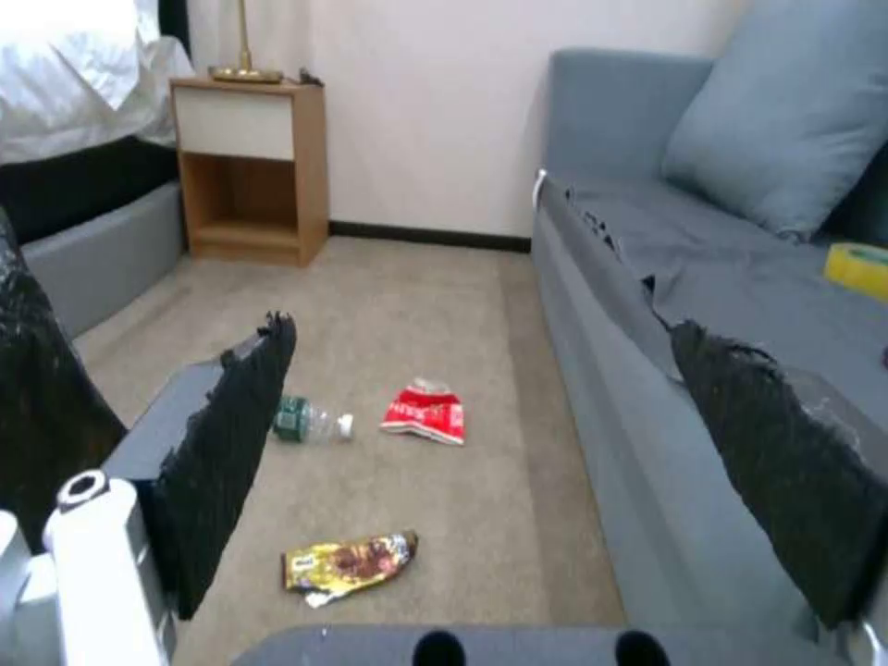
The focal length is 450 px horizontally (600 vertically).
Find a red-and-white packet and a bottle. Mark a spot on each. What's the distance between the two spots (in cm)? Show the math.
Red-and-white packet: pixel (426, 410), depth ≈ 93.9 cm
Bottle: pixel (301, 422), depth ≈ 85.8 cm
Gap in the image plane ≈ 23.6 cm
Depth gap = 93.9 - 85.8 = 8.1 cm
Total distance = √(gap in the image plane² + depth gap²) = √(23.6² + 8.1²) = 25.0 cm
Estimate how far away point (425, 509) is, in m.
0.775
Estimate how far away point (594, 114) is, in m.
1.528
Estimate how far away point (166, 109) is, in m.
1.413
